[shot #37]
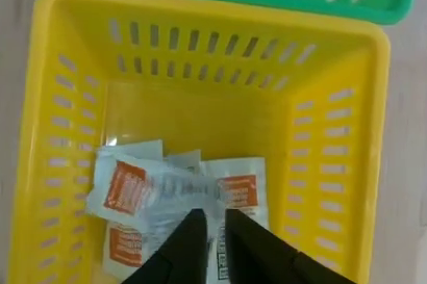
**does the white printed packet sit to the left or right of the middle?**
left

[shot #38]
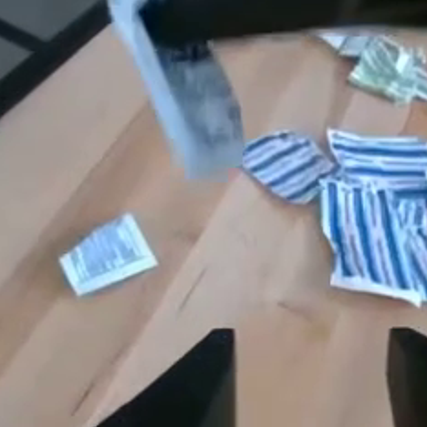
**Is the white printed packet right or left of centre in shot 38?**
left

